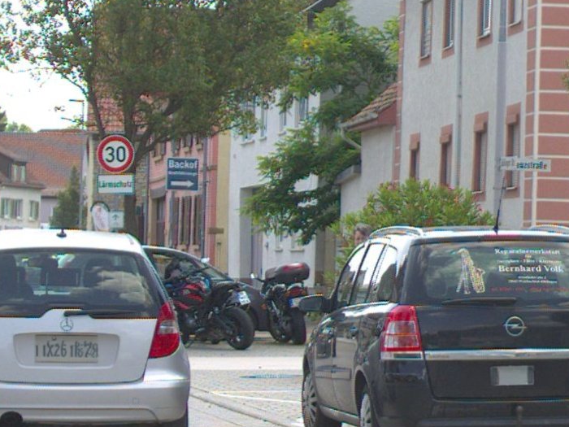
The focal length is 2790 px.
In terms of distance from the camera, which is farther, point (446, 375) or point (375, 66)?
point (375, 66)

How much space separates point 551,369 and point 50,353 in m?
3.26

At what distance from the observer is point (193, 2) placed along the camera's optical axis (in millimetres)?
42434

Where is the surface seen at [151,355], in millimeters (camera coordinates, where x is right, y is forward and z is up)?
(-879, 18470, -931)

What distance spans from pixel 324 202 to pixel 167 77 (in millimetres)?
18645

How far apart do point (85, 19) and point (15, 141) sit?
2.40 meters

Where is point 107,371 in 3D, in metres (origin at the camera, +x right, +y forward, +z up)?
(-1.17, 18.40, -1.03)

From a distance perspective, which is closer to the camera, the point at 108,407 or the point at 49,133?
the point at 108,407

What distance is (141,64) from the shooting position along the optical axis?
46136 millimetres

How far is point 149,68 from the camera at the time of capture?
42773mm

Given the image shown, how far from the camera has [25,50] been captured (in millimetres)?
44535

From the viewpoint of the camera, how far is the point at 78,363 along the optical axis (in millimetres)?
18252

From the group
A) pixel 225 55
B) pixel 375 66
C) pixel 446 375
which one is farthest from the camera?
pixel 375 66

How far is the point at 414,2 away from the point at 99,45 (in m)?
23.2

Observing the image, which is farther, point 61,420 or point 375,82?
point 375,82

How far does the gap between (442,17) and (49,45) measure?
9.87m

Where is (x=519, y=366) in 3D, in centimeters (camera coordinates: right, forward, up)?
(151, 1778, -97)

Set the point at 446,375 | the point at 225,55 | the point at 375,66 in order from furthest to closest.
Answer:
1. the point at 375,66
2. the point at 225,55
3. the point at 446,375

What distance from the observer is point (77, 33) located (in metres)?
44.3

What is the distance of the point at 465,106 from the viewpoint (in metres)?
50.0

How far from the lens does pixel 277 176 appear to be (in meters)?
74.6

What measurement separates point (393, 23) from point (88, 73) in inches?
816

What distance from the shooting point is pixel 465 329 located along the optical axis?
17.9m
